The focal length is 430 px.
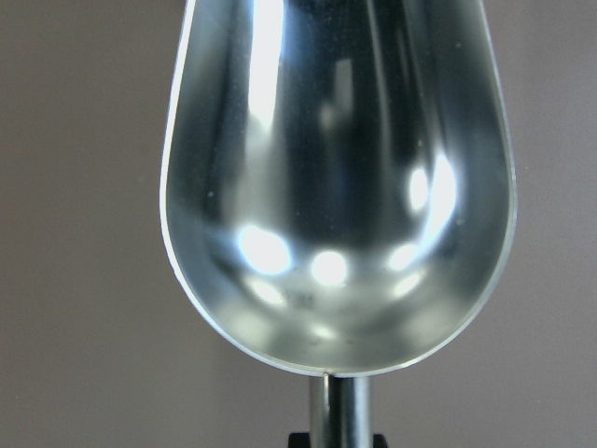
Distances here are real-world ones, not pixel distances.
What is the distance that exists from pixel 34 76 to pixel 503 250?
1.049 feet

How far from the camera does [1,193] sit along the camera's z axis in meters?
0.310

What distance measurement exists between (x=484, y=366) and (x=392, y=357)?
25.3cm

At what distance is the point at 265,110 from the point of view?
12.9cm

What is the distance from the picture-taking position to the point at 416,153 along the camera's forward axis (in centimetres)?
13.0

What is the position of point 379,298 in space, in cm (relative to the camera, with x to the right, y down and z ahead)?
(2.3, 2.2, 12.7)

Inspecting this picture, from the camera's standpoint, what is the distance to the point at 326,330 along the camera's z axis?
11.8 centimetres

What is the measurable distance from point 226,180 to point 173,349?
0.780 ft

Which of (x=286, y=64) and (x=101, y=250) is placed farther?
(x=101, y=250)

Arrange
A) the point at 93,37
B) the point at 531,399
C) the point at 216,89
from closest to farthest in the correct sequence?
the point at 216,89, the point at 93,37, the point at 531,399

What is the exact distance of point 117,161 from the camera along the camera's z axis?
1.004 ft

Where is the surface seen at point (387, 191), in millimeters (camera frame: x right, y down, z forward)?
(26, -9, 129)

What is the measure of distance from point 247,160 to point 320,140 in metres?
0.023

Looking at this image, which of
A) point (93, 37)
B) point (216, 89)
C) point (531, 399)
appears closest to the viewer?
point (216, 89)

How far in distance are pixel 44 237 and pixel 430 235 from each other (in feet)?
0.957

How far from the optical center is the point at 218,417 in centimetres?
32.9

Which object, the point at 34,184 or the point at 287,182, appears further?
the point at 34,184

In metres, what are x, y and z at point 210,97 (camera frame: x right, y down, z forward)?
(-0.025, -0.035, 0.122)

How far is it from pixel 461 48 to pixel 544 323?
0.261m

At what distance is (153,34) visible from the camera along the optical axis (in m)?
0.294

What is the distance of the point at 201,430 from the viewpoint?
1.086 feet

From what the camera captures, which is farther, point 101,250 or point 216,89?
point 101,250

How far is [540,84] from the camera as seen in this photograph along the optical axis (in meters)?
0.294
